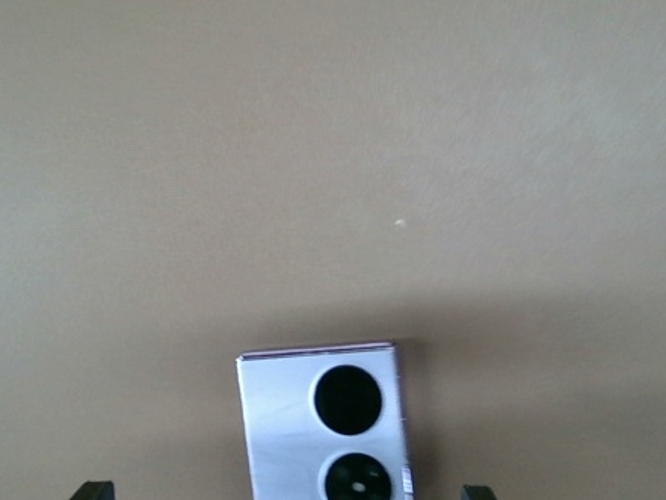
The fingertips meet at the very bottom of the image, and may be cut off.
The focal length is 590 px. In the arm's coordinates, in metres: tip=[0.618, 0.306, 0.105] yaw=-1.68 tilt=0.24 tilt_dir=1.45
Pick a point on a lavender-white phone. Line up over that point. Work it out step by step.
Lavender-white phone: at (325, 440)
Spot straight below the gripper: (355, 398)
Error right in the picture ≈ -0.014 m
Error up in the picture ≈ -0.020 m
Picture right, in the arm's axes = (cos(yaw), sin(yaw)) = (cos(-1.68), sin(-1.68)) = (-0.109, -0.994)
Picture up, in the arm's axes = (-sin(yaw), cos(yaw)) = (0.994, -0.109)
Move = error right × picture right + error up × picture up = -0.014 × (-0.109, -0.994) + (-0.020) × (0.994, -0.109) = (-0.018, 0.016) m
Goal = tip + move = (0.618, 0.306) + (-0.018, 0.016) = (0.600, 0.322) m
Distance to move = √((-0.018)² + 0.016²) = 0.024 m
Already lined up (within 0.02 m)? 0.024 ≥ 0.02, so no
